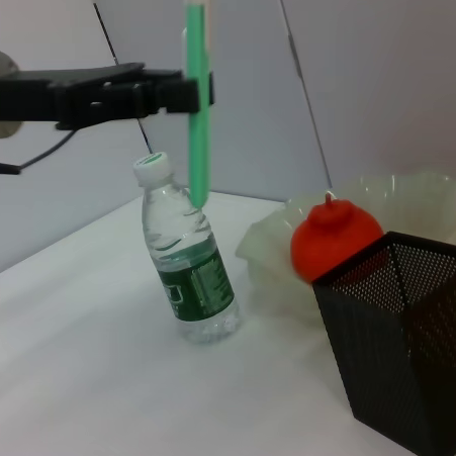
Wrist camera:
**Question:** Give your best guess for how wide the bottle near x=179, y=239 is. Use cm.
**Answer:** around 5.7 centimeters

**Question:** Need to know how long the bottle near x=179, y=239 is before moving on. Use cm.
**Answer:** around 17.7 centimeters

